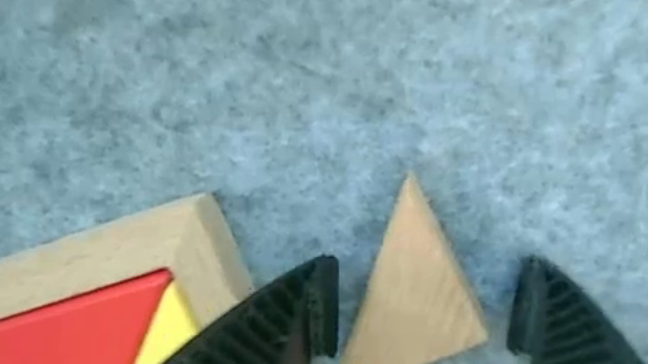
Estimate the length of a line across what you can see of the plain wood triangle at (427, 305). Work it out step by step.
Physical size ≈ 2.3 cm
Opposite edges: (369, 285), (486, 327)
Size in the image = √((486 − 369)² + (327 − 285)²) = 124 px
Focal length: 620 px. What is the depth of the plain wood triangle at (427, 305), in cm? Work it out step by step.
Depth = focal length × physical size / size in the image = 620 × 2.3 / 124 = 11.5 cm
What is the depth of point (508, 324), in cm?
12.2
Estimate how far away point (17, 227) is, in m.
0.127
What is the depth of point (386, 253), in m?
0.113
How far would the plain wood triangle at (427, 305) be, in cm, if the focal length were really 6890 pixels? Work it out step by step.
Depth = focal length × physical size / size in the image = 6890 × 2.3 / 124 = 127.8 cm
